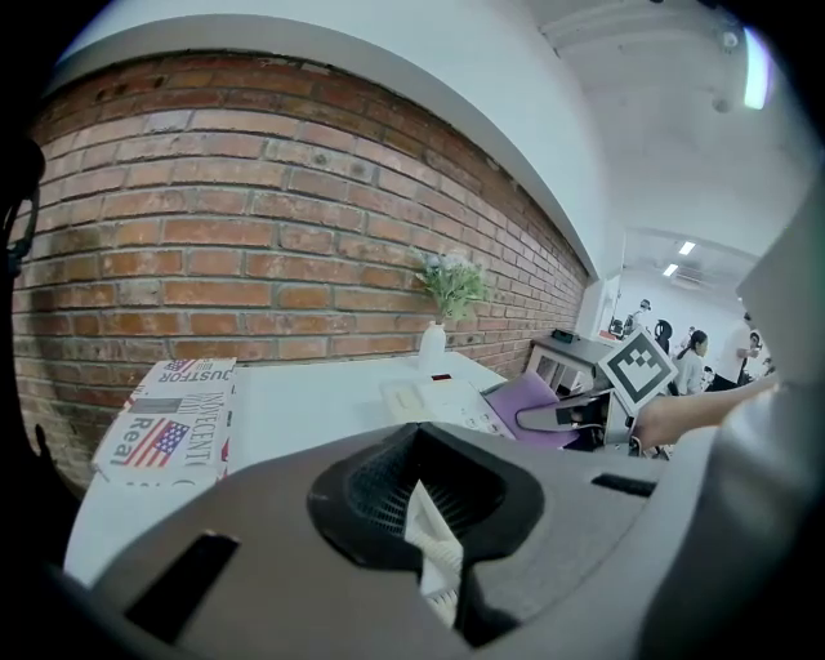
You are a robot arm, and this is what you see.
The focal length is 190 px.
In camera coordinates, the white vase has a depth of 473 millimetres.
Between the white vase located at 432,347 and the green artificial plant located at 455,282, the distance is 168 millimetres.
